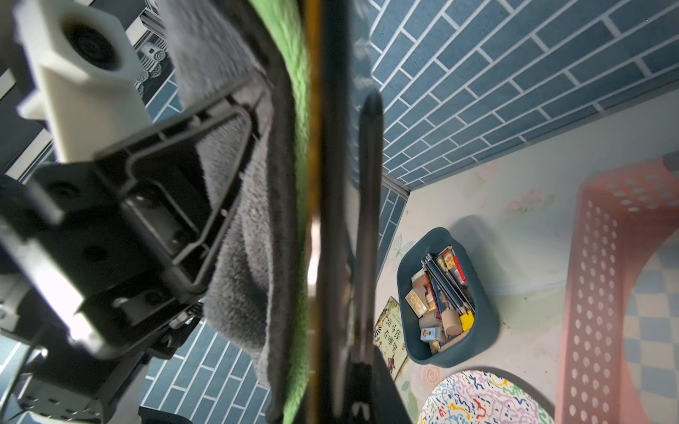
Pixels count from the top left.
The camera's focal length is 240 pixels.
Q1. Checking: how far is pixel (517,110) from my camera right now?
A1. It's 47.3 cm away.

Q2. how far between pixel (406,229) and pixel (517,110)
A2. The distance is about 40.2 cm.

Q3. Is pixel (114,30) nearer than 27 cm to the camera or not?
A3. Yes

